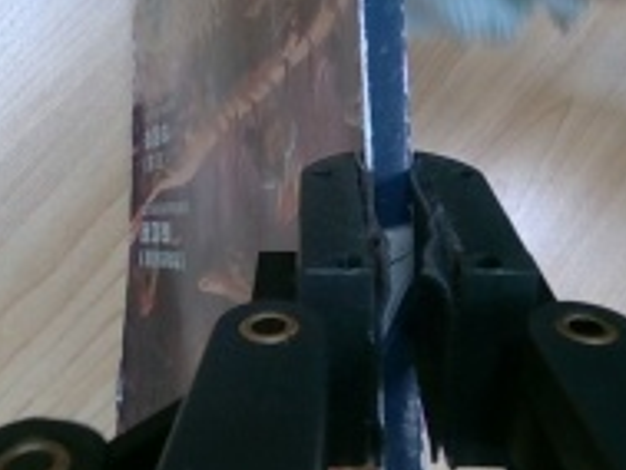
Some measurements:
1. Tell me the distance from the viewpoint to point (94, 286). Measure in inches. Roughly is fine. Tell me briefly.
The camera sees point (94, 286) at a depth of 10 inches.
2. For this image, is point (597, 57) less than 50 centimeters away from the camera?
yes
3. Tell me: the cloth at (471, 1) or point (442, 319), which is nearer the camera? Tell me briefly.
Measured from the camera, the closer of the cloth at (471, 1) and point (442, 319) is point (442, 319).
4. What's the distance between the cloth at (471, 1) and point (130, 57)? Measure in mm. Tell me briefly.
Between the cloth at (471, 1) and point (130, 57), the distance is 133 millimeters.
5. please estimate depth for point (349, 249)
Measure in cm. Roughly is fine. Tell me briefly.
Along the camera's viewing axis, point (349, 249) is 8 centimeters out.
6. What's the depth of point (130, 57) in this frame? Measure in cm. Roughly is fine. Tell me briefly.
From where the picture was taken, point (130, 57) is about 27 centimeters away.
